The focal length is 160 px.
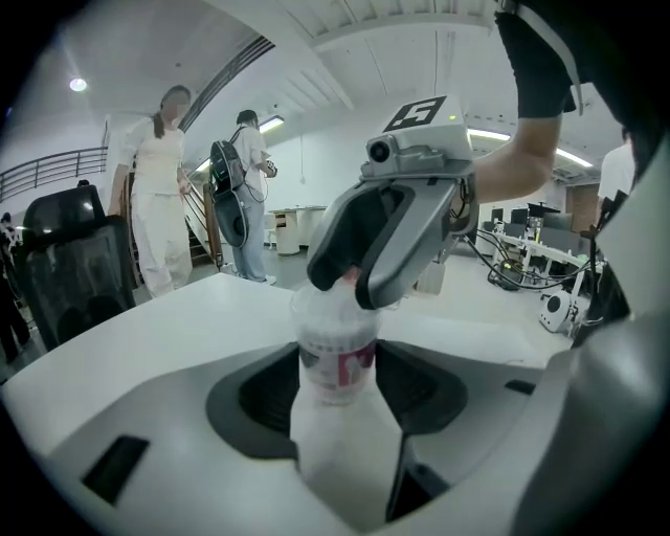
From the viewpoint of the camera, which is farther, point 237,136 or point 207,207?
point 207,207

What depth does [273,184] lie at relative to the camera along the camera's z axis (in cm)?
277.6

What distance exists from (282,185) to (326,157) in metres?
1.005

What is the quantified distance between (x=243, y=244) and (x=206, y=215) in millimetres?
1613

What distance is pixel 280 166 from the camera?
2610mm

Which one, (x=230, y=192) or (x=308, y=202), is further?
(x=308, y=202)

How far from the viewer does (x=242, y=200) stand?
1040 millimetres

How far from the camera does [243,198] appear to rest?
3.409 feet

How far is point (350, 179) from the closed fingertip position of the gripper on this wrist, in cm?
255.2

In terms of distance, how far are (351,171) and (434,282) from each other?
1.969 m

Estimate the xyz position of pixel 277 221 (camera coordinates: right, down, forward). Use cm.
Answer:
(-93.7, -73.8, 234.7)

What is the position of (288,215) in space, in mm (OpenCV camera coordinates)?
(-770, -836, 2353)

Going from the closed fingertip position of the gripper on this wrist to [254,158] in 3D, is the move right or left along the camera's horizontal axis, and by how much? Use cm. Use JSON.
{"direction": "left", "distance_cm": 62.7}

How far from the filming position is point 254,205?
1122mm

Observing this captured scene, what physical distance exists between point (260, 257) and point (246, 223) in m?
0.313

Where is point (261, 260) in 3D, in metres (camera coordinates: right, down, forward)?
(-0.668, -0.070, 1.303)

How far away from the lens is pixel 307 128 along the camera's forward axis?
2.183 metres

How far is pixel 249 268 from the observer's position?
1257 mm

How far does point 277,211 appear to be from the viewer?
228.8 cm

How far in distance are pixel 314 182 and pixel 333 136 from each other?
2.686 feet

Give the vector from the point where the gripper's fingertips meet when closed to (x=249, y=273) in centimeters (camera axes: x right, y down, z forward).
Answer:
(-77.8, -0.4, 117.2)

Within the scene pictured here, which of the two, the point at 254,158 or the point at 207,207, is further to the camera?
the point at 207,207

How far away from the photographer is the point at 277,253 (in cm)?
264.2

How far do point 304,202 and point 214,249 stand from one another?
1.695 meters
